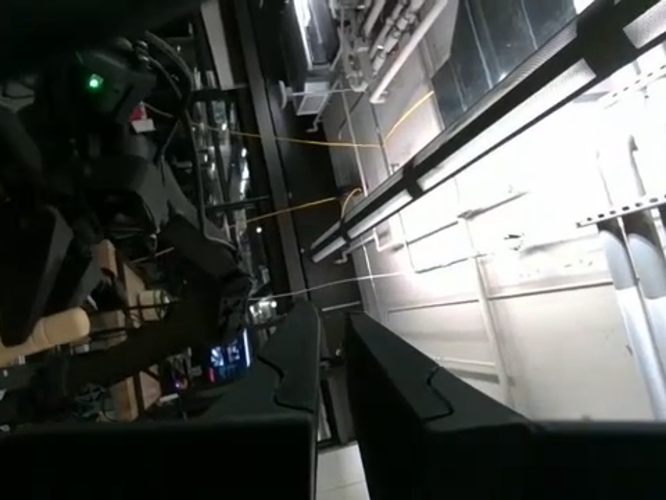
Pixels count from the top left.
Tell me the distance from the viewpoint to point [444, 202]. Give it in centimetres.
358.1 centimetres

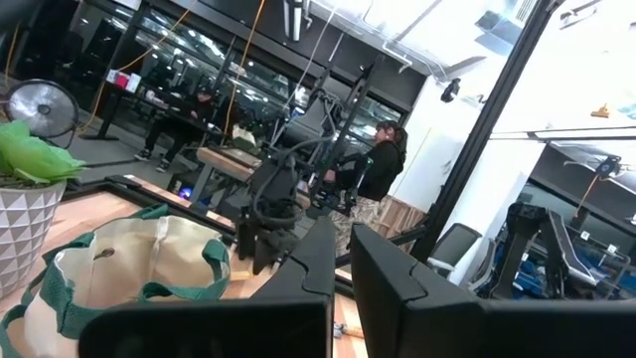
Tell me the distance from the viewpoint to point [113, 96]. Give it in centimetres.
387.5 centimetres

